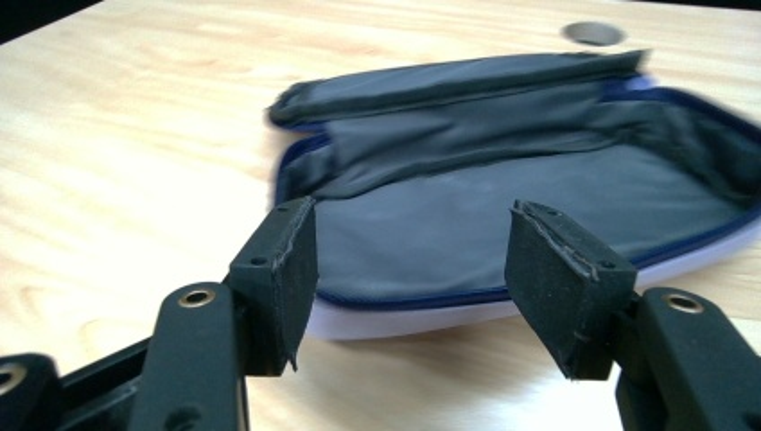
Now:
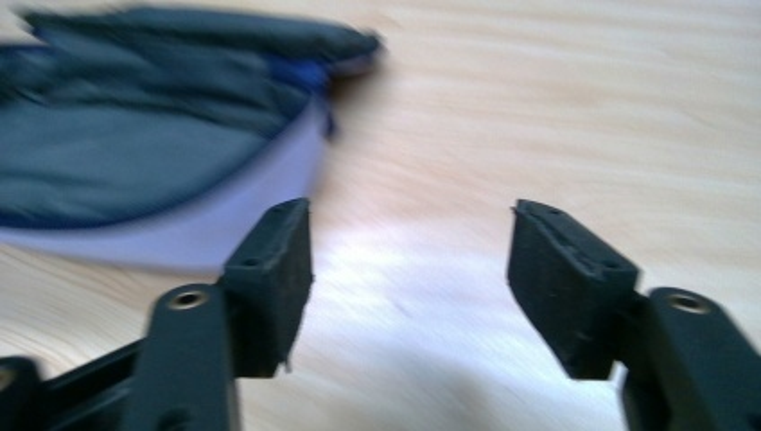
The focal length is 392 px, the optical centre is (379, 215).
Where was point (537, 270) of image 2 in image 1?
on the gripper
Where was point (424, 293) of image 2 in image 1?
hidden
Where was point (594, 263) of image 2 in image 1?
on the gripper
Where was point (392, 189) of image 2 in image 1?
hidden
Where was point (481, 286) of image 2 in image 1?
hidden
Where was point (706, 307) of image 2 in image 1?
on the gripper
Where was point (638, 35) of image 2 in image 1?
out of view
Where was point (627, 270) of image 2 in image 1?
on the gripper
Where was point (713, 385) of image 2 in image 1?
on the gripper
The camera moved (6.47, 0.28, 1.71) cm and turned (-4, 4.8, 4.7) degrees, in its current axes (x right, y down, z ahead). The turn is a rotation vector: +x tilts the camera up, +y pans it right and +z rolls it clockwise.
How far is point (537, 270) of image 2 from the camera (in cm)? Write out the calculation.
Match in image 1: it moves with the camera, so can't triangulate
Depth: about 8.9 cm
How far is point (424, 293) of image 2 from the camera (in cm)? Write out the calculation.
Match in image 1: hidden, so can't triangulate
Depth: about 14.9 cm
